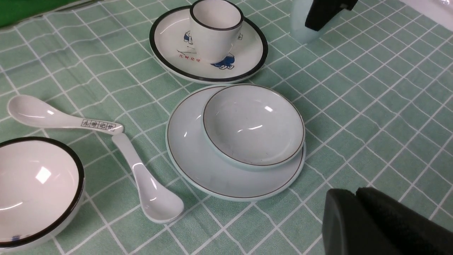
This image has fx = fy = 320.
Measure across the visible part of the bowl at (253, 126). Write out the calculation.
Actual size ≈ 12.8 cm
Opposite edges: (203, 111), (303, 142)
Size in the image = √((303 − 203)² + (142 − 111)²) = 105 px
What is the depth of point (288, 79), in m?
0.524
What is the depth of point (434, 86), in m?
0.567
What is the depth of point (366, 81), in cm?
54.9
